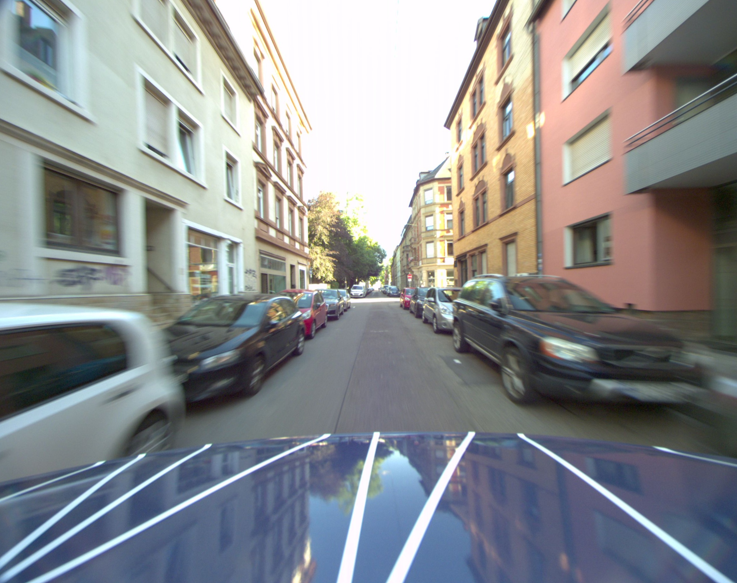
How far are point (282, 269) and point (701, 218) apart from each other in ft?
57.3

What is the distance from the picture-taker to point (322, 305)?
10973 millimetres

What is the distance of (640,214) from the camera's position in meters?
6.31

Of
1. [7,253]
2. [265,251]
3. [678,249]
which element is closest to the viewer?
[7,253]

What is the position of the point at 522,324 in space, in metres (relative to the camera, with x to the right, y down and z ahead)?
(2.21, 0.46, 3.93)

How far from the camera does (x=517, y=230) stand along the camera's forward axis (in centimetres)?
1216

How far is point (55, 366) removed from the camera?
197 cm

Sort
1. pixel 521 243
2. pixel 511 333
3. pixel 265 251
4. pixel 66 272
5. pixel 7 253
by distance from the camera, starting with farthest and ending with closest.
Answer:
pixel 265 251
pixel 521 243
pixel 66 272
pixel 7 253
pixel 511 333

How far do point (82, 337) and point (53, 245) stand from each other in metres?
5.55

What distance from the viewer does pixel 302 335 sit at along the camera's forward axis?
693cm

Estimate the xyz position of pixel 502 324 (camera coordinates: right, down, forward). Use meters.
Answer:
(2.02, 0.49, 4.12)

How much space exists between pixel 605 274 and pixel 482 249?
9111 millimetres

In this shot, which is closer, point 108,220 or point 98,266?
point 98,266

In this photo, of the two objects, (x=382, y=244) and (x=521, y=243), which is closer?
(x=521, y=243)

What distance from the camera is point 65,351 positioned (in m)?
1.89

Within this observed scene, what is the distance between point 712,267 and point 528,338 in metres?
6.14

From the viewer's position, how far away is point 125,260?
665 cm

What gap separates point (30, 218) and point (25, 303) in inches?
55.7

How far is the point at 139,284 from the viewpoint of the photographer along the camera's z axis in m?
7.00

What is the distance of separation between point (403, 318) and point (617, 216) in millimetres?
9156

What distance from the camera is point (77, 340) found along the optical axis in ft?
6.76

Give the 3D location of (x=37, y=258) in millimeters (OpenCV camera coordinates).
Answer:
(-5616, -554, 4983)

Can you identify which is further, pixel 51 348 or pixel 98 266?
pixel 98 266
